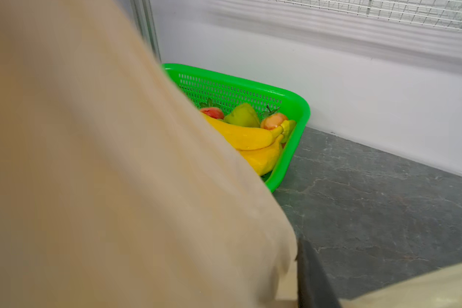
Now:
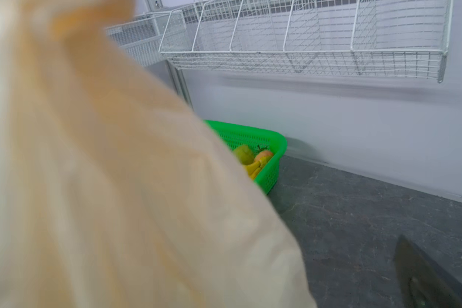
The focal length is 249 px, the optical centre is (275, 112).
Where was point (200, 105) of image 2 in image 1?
[167, 45]
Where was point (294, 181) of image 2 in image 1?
[306, 152]
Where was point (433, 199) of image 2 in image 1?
[458, 179]
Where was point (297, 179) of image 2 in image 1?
[310, 150]
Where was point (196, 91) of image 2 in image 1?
[165, 26]
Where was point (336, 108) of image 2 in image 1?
[365, 72]
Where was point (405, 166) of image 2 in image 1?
[428, 143]
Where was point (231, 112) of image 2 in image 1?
[218, 61]
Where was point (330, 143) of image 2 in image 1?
[346, 111]
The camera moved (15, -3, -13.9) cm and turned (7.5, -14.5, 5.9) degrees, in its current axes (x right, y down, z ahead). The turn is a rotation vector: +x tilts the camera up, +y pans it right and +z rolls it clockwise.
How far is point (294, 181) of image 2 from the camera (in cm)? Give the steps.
Same point in image 1: (306, 152)
Lens distortion: small
Without the rotation = (306, 152) rotated by (-7.5, 14.5, -5.9) degrees = (382, 183)
Parallax in x = 382 - 294 = 88 px
Pixels from centre = 382 - 275 = 107 px
Depth = (focal length · move right - pixels from centre · move ahead) / parallax = (249 · 15 - 107 · (-13.9)) / 88 = (3735 - (-1487.3)) / 88 = 5222.3 / 88 = 59.3 cm
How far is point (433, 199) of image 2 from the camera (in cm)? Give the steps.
Same point in image 1: (458, 179)
Lens distortion: small, but non-square pixels can throw off triangulation
Estimated depth ≈ 48.7 cm
